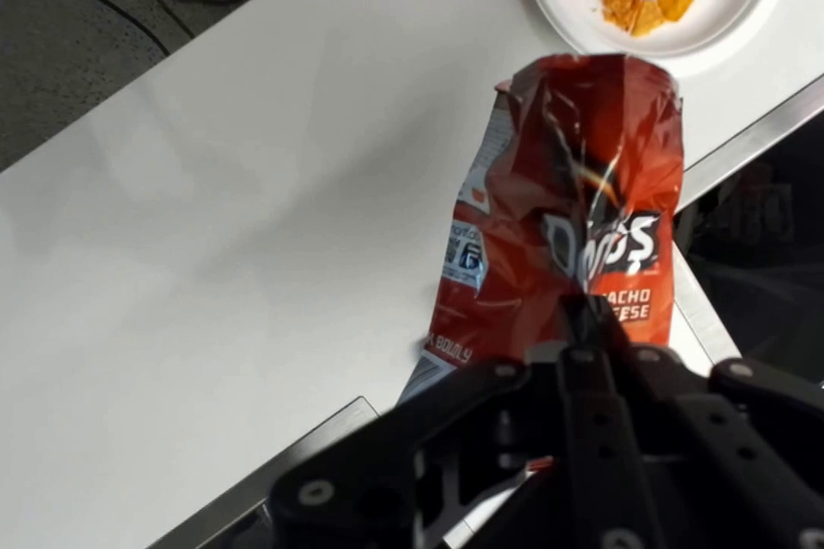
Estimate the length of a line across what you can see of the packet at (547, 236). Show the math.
Real span ≈ 7.2 cm
Edges: (454, 211), (671, 271)
Span in the image = √((671 - 454)² + (271 - 211)²) = 225 px
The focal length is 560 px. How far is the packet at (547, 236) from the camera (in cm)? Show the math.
Depth = focal length × real span / span in the image = 560 × 7.2 / 225 = 17.9 cm
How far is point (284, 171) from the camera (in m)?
0.298
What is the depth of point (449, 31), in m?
0.295
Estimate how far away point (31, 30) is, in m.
1.046
